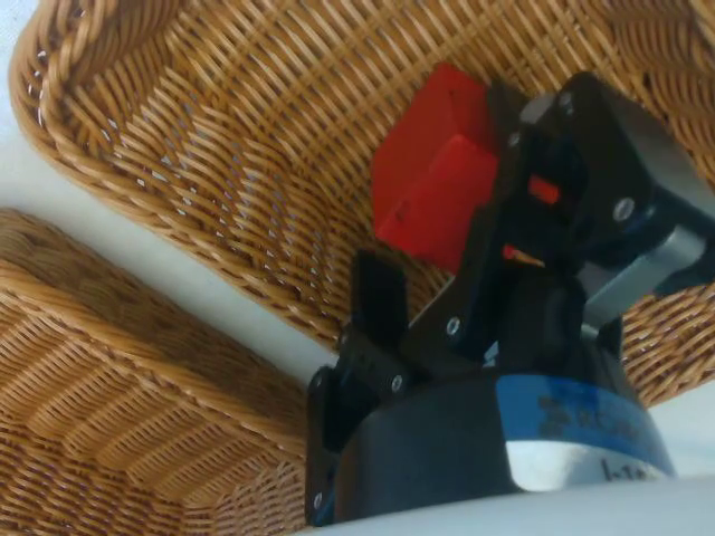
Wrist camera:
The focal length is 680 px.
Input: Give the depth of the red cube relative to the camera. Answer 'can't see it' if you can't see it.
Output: 22 centimetres
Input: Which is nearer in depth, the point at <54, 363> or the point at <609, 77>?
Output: the point at <609, 77>
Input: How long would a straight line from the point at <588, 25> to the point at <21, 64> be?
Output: 19 centimetres
